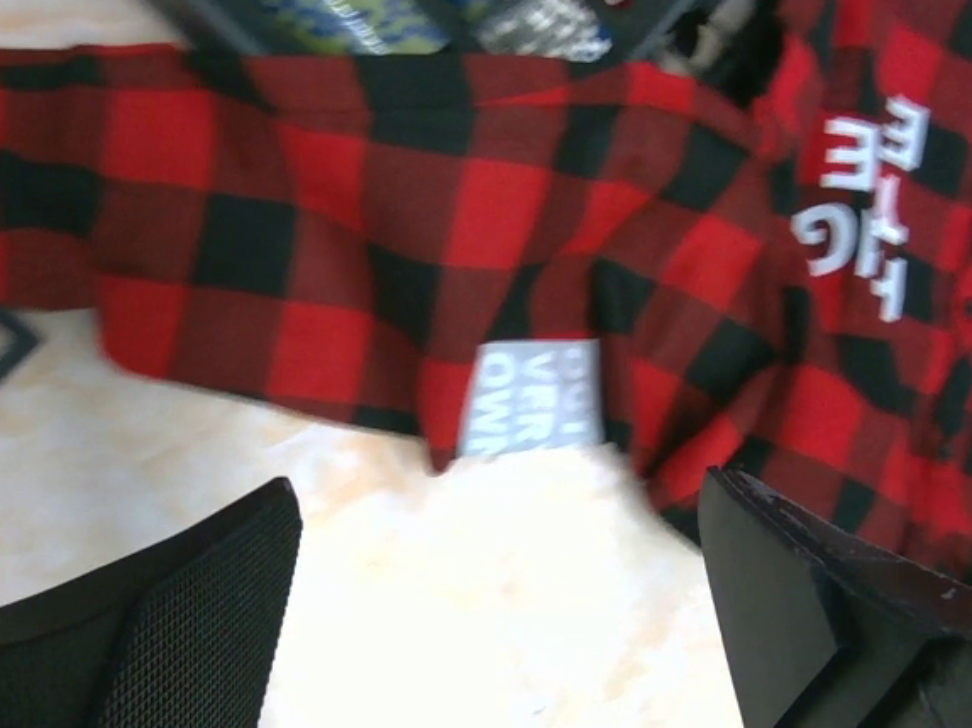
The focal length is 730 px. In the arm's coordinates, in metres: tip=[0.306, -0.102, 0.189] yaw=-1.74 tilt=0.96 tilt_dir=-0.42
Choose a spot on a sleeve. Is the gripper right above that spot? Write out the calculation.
Sleeve: at (456, 210)
Where the gripper would land: (370, 456)
Error right in the picture ≈ 0.020 m
Error up in the picture ≈ 0.091 m
Picture right, in the arm's axes = (cos(yaw), sin(yaw)) = (cos(-1.74), sin(-1.74)) = (-0.168, -0.986)
Picture up, in the arm's axes = (-sin(yaw), cos(yaw)) = (0.986, -0.168)
Move = error right × picture right + error up × picture up = 0.020 × (-0.168, -0.986) + 0.091 × (0.986, -0.168) = (0.086, -0.035) m
Goal = tip + move = (0.306, -0.102) + (0.086, -0.035) = (0.392, -0.137) m
Length of the move = √(0.086² + (-0.035)²) = 0.093 m
Lined up (within 0.02 m)? 0.093 ≥ 0.02, so no
